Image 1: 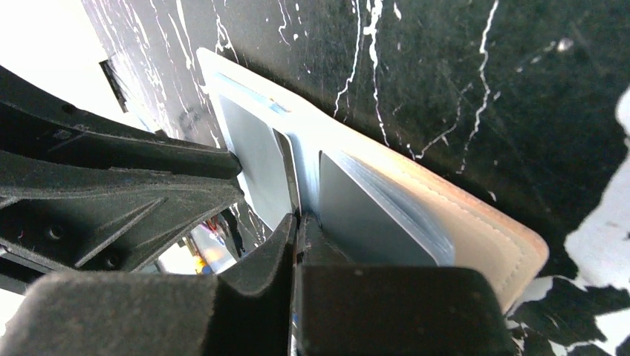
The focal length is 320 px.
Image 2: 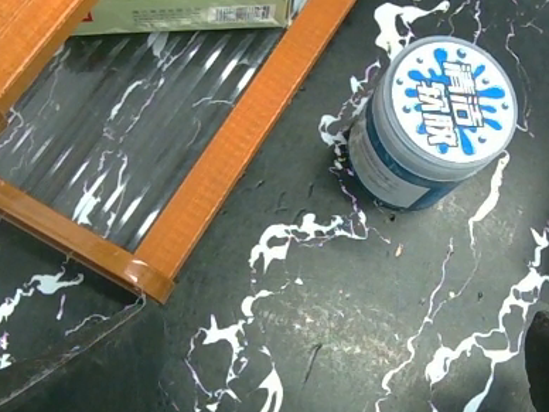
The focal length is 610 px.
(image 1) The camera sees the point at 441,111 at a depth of 2.9 in.
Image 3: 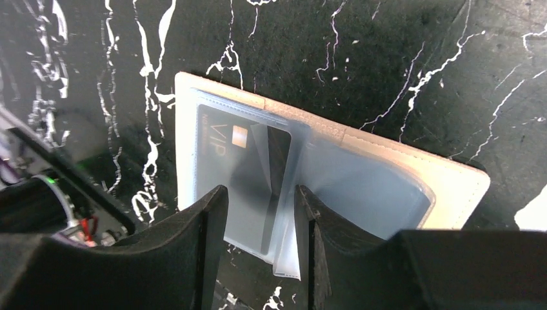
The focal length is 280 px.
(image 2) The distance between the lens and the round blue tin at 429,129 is 10.4 in.
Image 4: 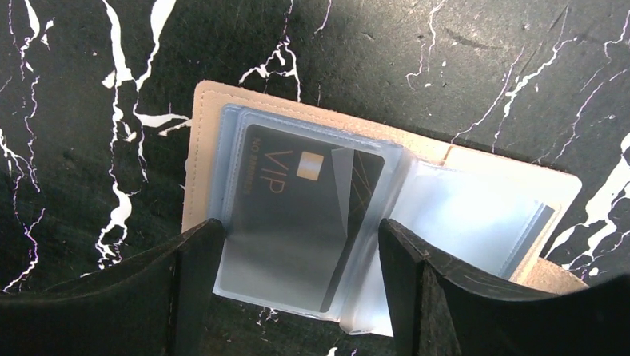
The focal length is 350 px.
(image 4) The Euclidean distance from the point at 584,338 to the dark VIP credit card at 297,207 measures 4.4 in.
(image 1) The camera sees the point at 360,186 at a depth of 4.1 in.
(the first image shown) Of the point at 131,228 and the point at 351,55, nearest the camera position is the point at 351,55.
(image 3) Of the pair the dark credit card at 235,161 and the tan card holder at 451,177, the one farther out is the dark credit card.
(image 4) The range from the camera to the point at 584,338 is 1.6 in.
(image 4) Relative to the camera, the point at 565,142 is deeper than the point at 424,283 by 2.0 in.
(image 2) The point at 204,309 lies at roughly 11.9 in from the camera.
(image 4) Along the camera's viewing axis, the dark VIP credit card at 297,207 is 5.7 in out.
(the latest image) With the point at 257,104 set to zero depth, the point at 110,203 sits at 0.9 in.
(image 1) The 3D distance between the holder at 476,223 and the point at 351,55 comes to 2.1 in.
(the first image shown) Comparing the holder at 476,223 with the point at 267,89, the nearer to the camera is the holder at 476,223.
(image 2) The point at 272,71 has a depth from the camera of 12.4 in.
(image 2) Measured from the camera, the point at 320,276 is 12.3 in away.
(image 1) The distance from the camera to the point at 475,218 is 3.0 in.
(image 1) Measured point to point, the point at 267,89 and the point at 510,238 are 3.9 in apart.
